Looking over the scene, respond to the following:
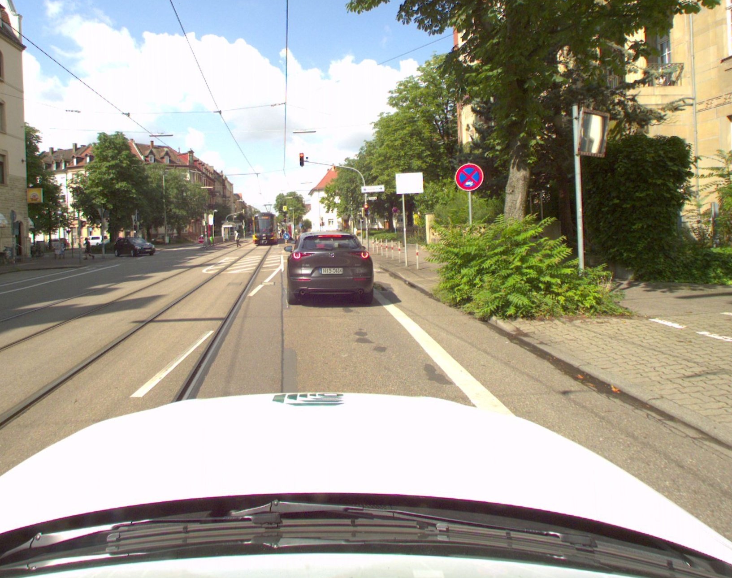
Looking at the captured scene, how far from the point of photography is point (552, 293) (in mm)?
7808

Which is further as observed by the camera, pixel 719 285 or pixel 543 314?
pixel 719 285

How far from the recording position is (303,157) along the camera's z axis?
2699 cm

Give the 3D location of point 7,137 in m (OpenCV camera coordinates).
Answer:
(-24.03, -9.80, 24.85)

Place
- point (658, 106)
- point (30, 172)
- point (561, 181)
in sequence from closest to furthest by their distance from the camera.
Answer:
point (561, 181) < point (658, 106) < point (30, 172)

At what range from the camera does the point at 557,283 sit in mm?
8069

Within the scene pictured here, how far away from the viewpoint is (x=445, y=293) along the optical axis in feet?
32.3

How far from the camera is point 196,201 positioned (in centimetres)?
6888

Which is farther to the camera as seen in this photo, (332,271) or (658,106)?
(658,106)

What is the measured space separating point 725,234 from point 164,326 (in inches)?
595

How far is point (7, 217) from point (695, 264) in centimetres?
3421

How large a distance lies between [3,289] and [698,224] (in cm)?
2430

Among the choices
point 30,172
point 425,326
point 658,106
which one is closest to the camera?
point 425,326

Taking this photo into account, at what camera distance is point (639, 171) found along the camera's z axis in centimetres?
990

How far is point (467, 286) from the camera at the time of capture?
8739 mm

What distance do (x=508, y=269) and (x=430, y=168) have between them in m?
29.0

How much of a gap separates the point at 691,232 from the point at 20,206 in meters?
35.6

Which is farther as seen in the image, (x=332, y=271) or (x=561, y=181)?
(x=561, y=181)

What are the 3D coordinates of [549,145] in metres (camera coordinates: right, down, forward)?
(5.00, -4.00, 12.59)

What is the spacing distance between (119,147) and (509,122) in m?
48.1

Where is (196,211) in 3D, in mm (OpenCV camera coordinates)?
(-30573, -13527, 72770)

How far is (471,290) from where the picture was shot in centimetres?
865

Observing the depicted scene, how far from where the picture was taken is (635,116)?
14.1m
